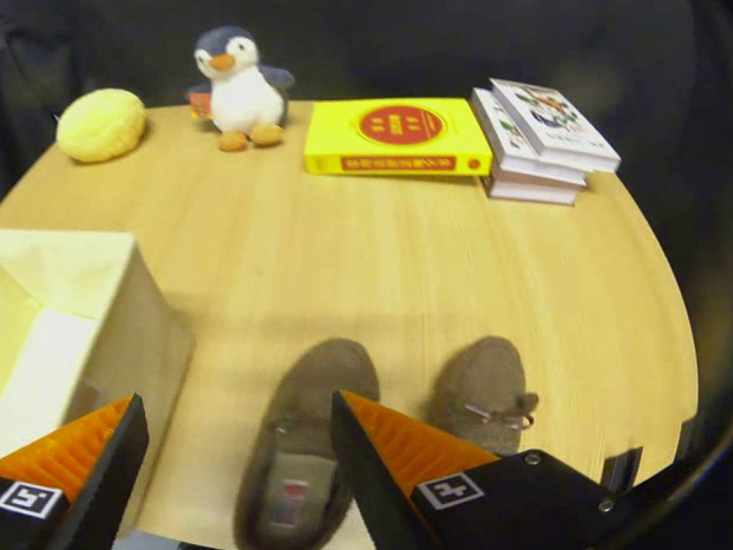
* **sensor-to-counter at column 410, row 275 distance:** 0.440 metres.
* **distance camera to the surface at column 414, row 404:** 0.347 metres.
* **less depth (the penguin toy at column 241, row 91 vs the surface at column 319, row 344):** The surface at column 319, row 344.
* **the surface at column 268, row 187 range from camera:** 0.510 metres.
